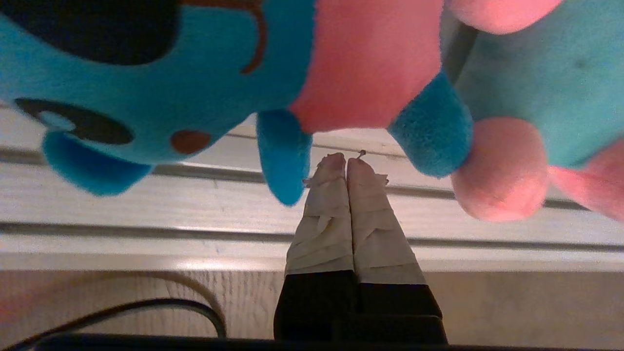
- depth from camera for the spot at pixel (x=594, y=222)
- 11.8 in
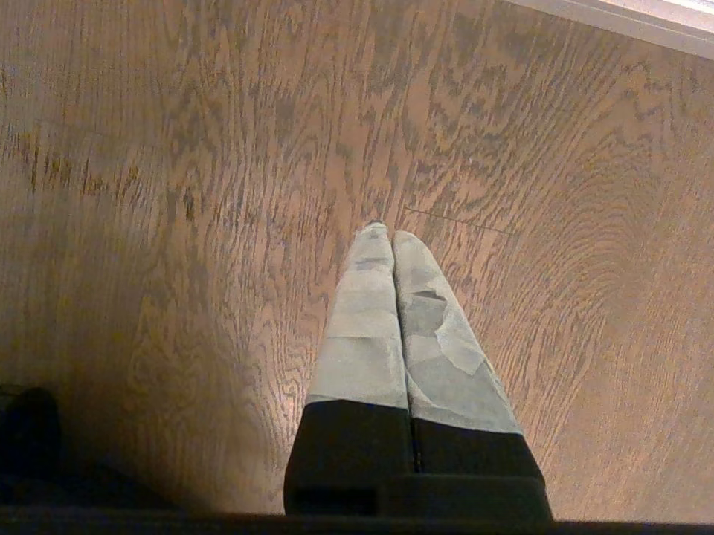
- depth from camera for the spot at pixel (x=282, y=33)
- 17.7 in
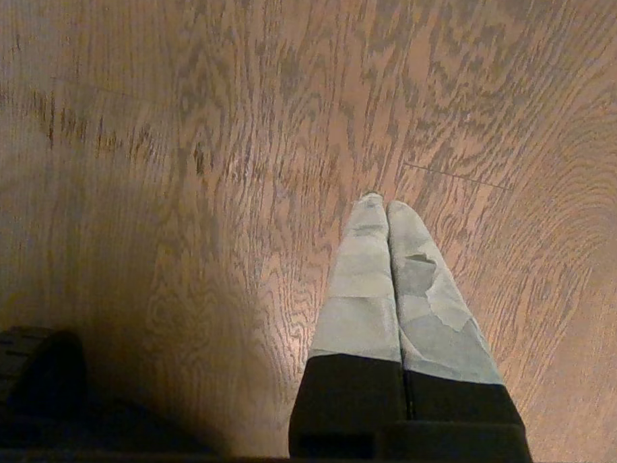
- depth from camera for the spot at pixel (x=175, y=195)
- 19.3 in
